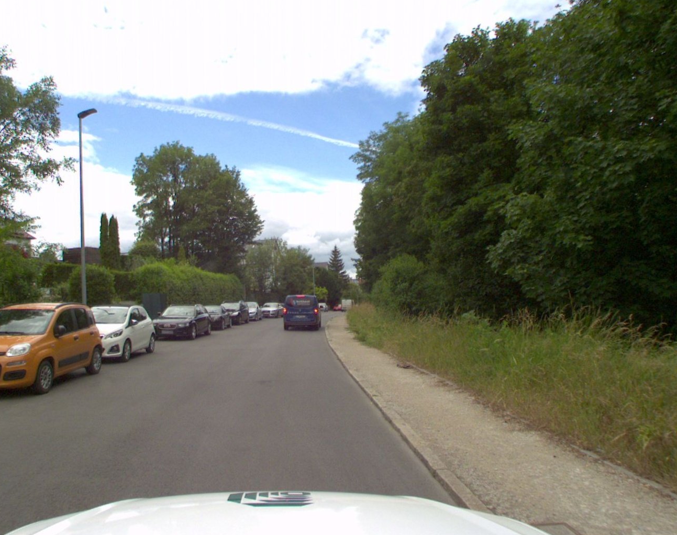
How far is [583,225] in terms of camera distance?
10.5 m

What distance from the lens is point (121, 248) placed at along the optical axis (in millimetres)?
32186

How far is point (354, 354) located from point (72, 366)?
24.0ft

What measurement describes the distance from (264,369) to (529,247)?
266 inches

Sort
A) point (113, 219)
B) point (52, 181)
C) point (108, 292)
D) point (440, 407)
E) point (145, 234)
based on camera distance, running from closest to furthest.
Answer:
point (440, 407) < point (52, 181) < point (108, 292) < point (113, 219) < point (145, 234)

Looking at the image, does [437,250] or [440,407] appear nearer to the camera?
[440,407]

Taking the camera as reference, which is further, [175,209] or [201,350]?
[175,209]

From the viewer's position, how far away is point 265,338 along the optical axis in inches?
826

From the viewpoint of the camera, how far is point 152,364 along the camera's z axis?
38.2 feet

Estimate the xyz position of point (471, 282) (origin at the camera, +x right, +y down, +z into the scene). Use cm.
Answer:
(409, 53, 1704)

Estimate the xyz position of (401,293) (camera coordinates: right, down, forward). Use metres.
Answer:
(2.59, 1.16, 23.00)

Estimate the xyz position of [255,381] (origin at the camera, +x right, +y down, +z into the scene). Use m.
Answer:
(-1.63, 2.15, 9.46)

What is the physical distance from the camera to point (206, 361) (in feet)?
41.1

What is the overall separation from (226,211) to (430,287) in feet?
104

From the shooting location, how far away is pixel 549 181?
13.9 m

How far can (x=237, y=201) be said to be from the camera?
4709cm

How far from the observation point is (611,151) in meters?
9.56

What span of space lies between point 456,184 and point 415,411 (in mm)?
12270

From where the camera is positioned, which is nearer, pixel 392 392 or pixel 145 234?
pixel 392 392

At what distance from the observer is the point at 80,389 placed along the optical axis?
830 centimetres

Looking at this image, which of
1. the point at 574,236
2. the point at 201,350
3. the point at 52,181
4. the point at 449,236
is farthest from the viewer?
the point at 449,236

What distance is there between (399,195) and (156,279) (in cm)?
1451

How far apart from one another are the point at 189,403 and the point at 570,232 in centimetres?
761
